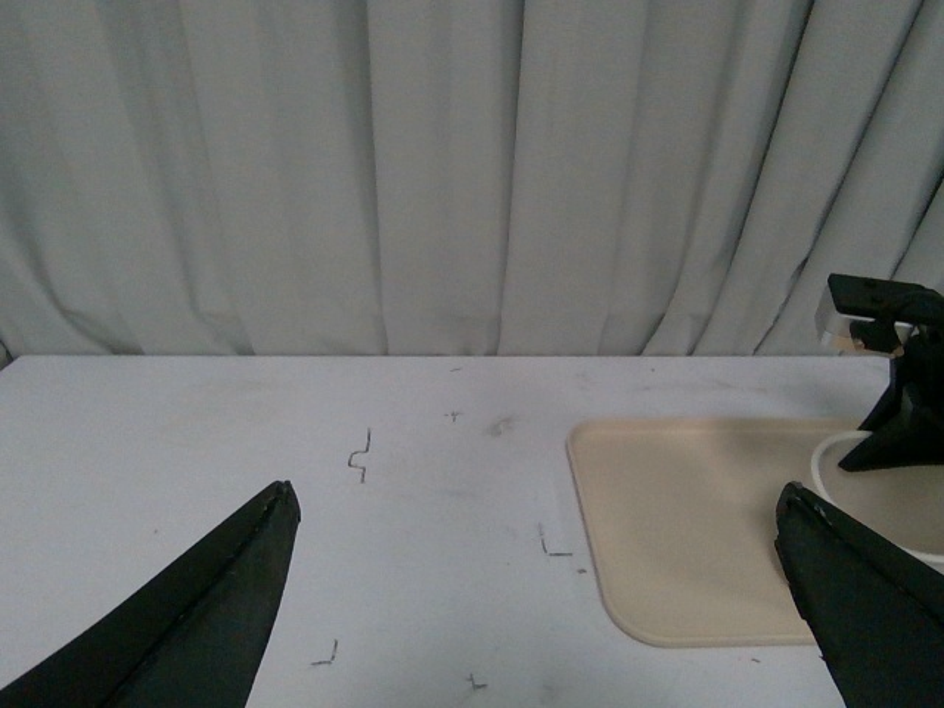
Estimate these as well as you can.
The separation between the fingertips and the plate at x=693, y=516 measures 38.6 centimeters.
